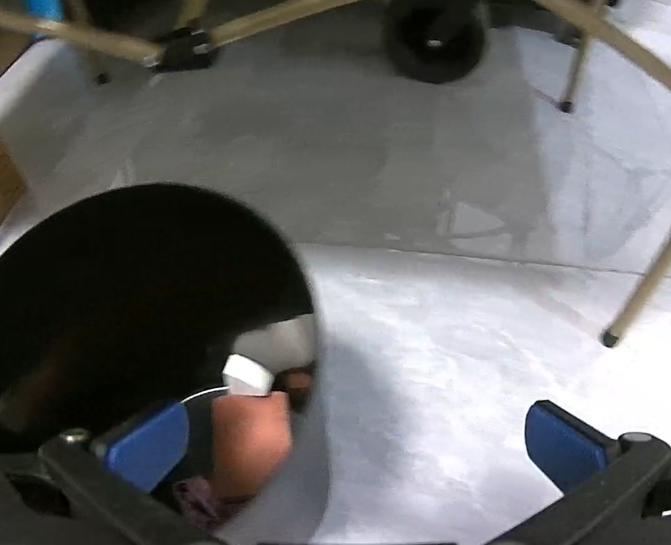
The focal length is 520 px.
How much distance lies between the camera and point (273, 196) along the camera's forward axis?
669mm

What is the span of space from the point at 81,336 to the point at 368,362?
0.288 m

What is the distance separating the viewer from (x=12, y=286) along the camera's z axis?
0.281 metres

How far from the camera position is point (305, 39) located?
2.939 feet

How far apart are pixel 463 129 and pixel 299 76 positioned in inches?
11.47

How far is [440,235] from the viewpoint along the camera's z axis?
62.1 cm

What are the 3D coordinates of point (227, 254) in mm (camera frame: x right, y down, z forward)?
(-70, -12, 334)

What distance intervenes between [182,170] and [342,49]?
378mm

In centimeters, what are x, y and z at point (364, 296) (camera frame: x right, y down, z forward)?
(3.2, 2.7, 57.5)

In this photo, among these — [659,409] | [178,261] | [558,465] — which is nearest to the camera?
[558,465]

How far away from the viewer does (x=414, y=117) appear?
29.61 inches

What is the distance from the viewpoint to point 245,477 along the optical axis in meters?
0.430

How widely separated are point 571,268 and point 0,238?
792mm

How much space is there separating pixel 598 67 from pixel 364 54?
448 millimetres

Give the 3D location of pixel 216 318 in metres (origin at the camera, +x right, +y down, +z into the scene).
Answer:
(-0.097, 0.037, 0.413)

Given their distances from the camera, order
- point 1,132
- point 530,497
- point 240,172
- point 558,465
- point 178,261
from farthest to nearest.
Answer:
1. point 1,132
2. point 240,172
3. point 530,497
4. point 178,261
5. point 558,465

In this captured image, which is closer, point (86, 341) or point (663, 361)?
point (86, 341)

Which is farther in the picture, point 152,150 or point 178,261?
point 152,150

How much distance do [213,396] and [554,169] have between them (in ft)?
1.794

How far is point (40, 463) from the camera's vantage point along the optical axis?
8.2cm

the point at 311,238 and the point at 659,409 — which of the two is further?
the point at 311,238

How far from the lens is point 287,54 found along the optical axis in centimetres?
86.8

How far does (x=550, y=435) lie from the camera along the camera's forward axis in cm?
11.6
